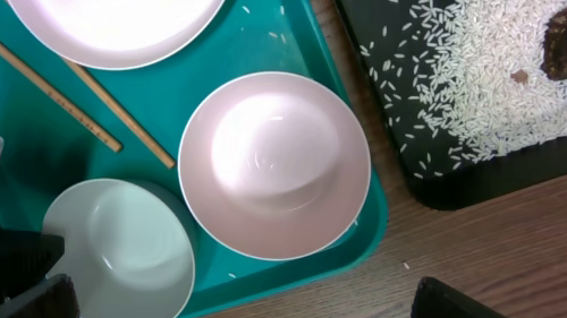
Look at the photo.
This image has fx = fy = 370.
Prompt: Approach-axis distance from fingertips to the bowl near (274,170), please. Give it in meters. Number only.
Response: 0.177

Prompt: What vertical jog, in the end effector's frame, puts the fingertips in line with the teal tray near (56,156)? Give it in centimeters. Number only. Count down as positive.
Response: 5.4

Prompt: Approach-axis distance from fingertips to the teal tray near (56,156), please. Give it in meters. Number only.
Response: 0.211

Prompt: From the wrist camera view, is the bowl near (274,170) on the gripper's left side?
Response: no

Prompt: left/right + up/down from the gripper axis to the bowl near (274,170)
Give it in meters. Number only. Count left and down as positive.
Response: [-0.023, 0.049]

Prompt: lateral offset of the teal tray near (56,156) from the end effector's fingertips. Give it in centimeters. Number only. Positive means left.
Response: 16.0

